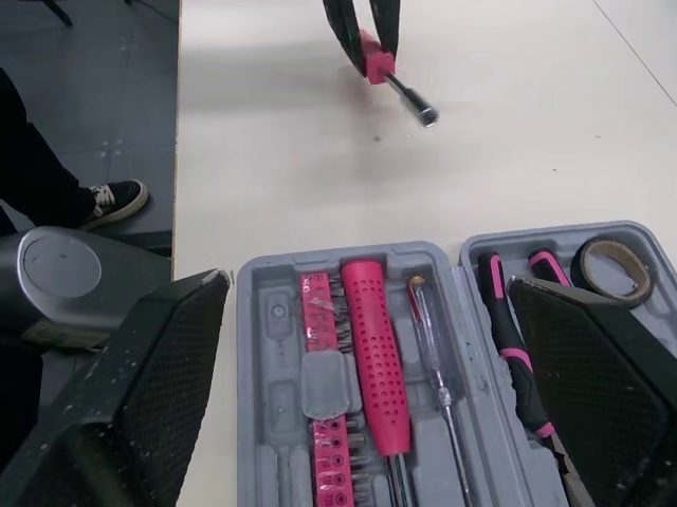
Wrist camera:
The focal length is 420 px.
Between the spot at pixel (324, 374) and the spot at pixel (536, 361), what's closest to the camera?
The spot at pixel (536, 361)
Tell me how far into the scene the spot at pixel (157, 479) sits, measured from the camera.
About 0.063 m
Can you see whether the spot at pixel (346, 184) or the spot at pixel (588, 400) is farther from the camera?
The spot at pixel (346, 184)
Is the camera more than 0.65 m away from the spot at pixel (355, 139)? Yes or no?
No
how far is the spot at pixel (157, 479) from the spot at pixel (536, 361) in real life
About 0.078 m
